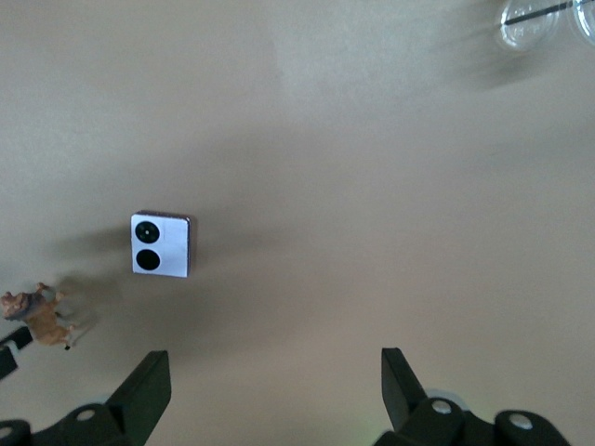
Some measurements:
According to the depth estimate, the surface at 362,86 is 0.428 meters from the camera.
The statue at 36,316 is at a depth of 0.476 meters.
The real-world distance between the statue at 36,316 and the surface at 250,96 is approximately 0.406 meters.
